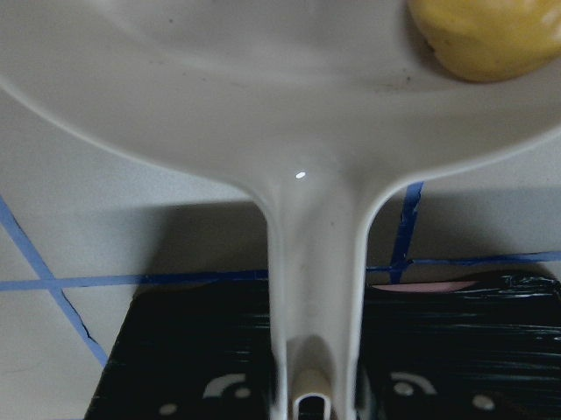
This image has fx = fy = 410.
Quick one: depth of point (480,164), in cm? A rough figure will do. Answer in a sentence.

The depth is 13cm.

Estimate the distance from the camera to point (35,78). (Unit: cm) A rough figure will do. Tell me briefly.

Roughly 11cm.

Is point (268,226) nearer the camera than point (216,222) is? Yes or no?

Yes

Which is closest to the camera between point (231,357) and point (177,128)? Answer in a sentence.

That's point (177,128).

